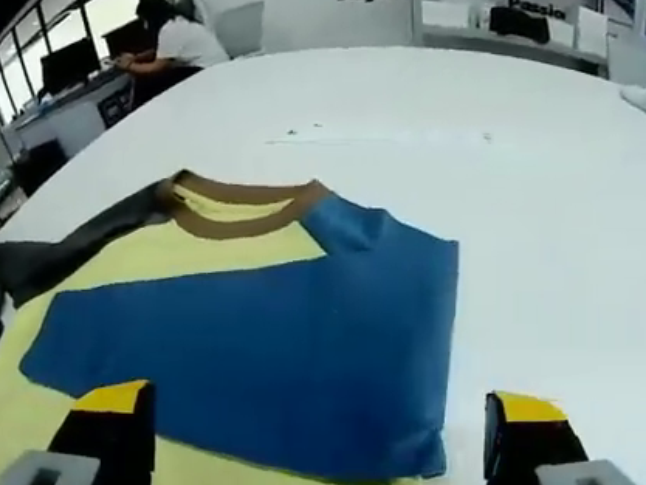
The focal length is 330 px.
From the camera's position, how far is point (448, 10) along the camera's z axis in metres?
1.38

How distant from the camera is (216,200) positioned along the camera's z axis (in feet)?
0.88

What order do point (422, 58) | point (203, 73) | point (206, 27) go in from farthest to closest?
point (206, 27), point (203, 73), point (422, 58)

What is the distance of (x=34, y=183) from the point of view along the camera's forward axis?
1.74m

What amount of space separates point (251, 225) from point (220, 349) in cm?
10.3

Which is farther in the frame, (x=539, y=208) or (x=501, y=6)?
(x=501, y=6)

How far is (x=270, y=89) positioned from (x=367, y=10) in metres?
2.04

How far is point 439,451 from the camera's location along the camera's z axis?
0.367 feet

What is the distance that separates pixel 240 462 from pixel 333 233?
6.09 inches

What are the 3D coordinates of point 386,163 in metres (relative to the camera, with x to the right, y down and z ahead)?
(0.060, -0.075, 0.300)

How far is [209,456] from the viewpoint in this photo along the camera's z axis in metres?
0.12

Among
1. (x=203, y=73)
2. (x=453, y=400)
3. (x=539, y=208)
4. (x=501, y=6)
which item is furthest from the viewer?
(x=501, y=6)

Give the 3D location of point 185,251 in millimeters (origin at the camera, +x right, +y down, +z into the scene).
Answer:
(-105, 7, 233)

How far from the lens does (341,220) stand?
0.23 metres

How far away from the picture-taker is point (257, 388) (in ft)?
0.49

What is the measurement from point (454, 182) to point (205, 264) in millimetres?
215

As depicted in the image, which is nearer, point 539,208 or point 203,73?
point 539,208

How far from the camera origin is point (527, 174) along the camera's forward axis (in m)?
0.27

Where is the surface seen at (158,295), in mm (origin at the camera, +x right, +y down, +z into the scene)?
(-113, 36, 204)

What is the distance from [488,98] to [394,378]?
1.502 feet

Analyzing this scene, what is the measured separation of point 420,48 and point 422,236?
0.76 m

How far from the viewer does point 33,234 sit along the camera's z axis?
309 mm

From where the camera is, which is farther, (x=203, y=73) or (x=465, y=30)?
(x=465, y=30)
